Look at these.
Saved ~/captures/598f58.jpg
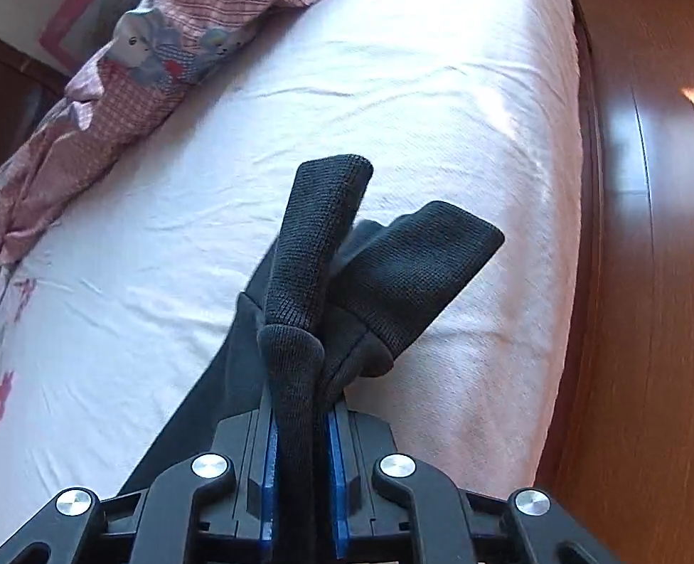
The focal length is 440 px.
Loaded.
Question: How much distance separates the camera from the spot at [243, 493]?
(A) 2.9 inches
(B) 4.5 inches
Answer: (A)

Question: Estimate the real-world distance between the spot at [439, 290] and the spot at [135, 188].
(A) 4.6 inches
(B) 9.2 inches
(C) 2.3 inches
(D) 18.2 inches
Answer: (D)

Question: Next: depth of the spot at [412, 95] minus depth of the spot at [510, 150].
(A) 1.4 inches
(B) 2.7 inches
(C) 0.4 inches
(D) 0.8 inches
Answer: (A)

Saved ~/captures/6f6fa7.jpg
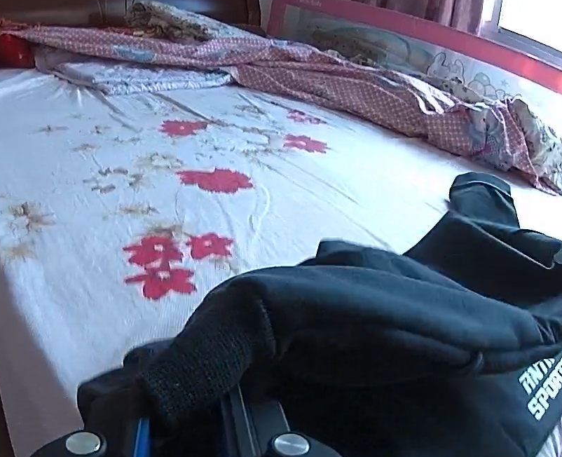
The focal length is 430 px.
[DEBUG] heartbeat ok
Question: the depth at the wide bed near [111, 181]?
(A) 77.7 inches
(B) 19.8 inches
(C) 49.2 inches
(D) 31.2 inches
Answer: (B)

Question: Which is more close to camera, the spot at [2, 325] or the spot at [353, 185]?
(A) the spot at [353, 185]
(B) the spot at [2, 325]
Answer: (B)

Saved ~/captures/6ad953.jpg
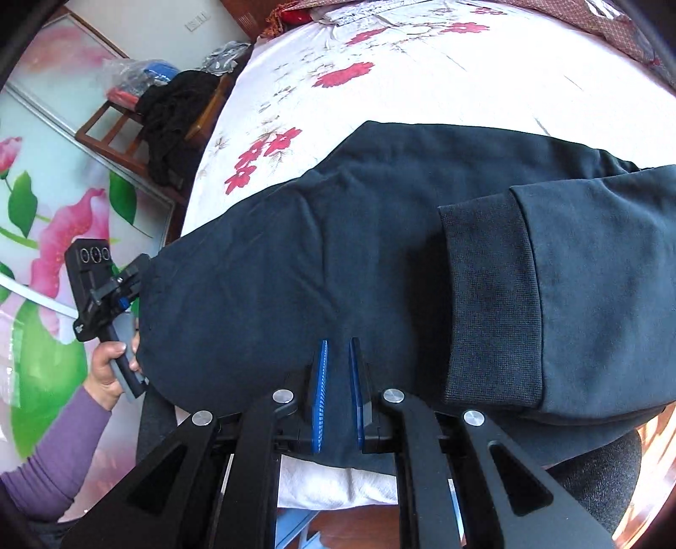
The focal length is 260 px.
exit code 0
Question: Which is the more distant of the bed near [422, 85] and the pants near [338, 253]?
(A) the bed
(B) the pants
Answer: (A)

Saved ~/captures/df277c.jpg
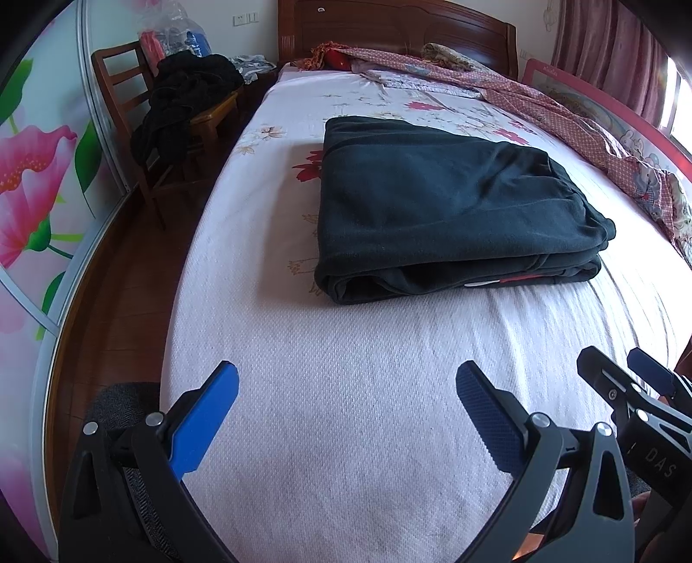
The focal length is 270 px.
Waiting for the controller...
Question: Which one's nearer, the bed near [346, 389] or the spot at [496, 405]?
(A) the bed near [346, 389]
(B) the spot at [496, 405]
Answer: (B)

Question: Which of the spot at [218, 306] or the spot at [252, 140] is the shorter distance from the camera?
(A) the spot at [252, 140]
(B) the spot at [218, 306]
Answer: (B)

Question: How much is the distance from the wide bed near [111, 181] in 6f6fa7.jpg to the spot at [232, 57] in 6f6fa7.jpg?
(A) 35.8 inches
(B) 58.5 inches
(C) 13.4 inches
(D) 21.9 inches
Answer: (A)

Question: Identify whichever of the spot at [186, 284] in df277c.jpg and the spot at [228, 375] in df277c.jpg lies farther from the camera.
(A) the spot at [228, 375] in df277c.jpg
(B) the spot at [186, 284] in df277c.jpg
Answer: (B)

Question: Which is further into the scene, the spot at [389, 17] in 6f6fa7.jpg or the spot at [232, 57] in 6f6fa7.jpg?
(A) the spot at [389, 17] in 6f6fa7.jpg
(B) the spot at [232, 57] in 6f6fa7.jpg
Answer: (A)

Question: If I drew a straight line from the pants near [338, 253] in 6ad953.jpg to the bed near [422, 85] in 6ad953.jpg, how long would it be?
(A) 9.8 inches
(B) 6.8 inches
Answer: (A)

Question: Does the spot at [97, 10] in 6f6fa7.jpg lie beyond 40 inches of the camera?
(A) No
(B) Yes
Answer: (B)

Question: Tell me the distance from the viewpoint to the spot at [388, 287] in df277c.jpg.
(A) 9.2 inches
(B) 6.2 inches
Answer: (B)

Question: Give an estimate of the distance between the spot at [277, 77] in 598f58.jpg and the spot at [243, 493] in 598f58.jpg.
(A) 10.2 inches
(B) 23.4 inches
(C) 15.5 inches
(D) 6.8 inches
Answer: (C)

